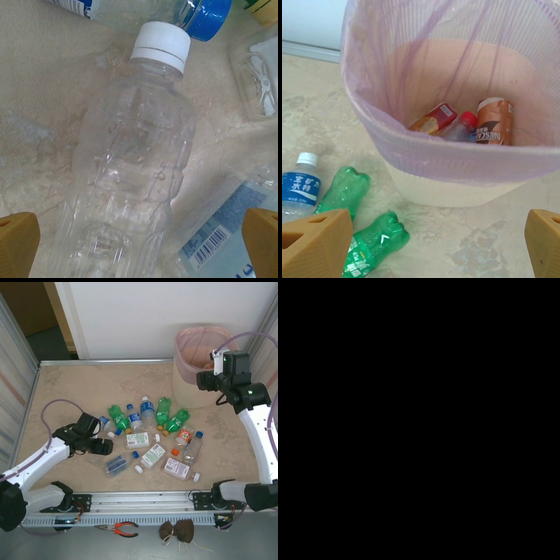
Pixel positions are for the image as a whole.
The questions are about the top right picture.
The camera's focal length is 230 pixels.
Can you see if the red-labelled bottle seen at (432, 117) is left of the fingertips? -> yes
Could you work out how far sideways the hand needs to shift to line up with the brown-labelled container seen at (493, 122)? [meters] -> right: 0.090 m
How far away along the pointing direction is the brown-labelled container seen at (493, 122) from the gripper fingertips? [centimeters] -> 28.5 cm
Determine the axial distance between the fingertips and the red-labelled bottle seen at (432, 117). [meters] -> 0.339 m
